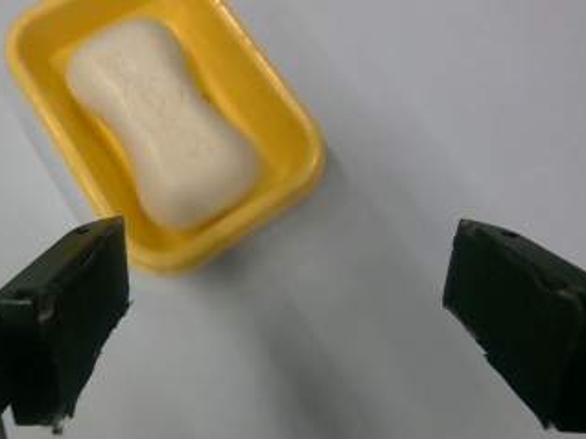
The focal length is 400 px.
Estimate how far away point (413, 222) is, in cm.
19.5
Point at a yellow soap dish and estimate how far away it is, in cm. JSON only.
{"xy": [240, 83], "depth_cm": 18.3}
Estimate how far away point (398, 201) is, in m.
0.196
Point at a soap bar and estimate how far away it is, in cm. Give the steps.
Pixel: (190, 154)
Opposite edges: (105, 29), (219, 210)
Size in pixels = √((219 - 105)² + (210 - 29)²) = 214 px
Real size ≈ 8.7 cm
Distance from the camera = focal length × real size / size in pixels = 400 × 8.7 / 214 = 16.3 cm
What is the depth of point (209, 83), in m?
0.192
